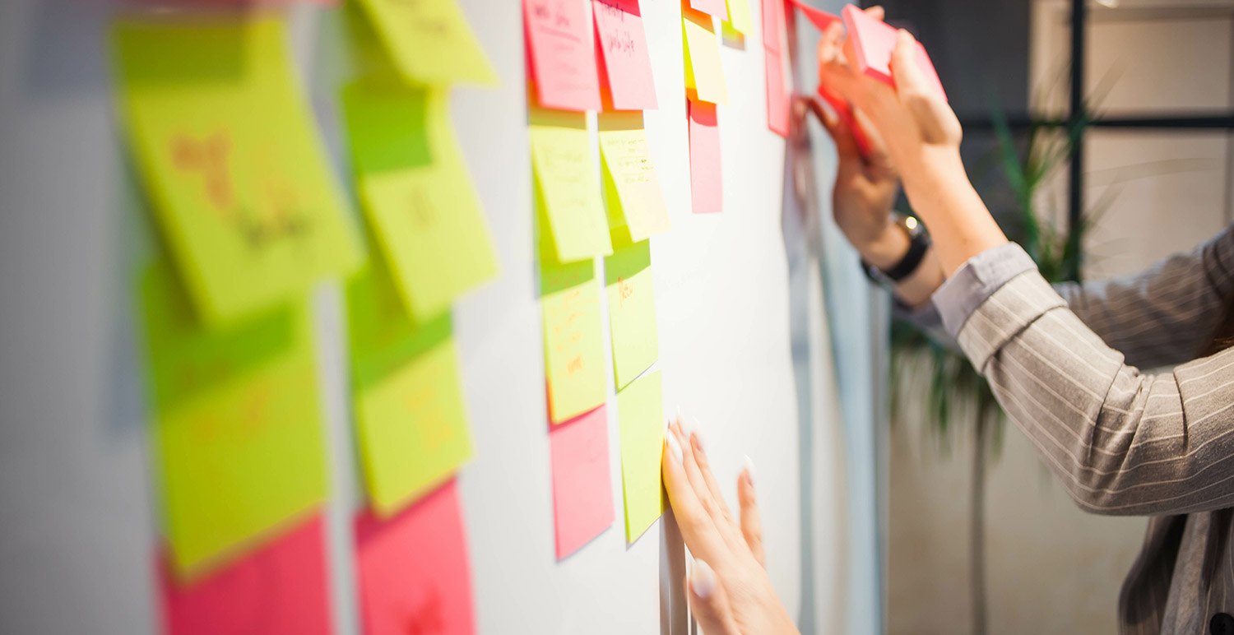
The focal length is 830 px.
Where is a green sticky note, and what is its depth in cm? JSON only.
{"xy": [231, 423], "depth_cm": 22.4}
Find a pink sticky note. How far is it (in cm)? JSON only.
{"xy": [582, 479], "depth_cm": 38.1}
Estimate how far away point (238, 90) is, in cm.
22.1
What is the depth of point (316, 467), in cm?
24.7
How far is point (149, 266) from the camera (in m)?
0.208
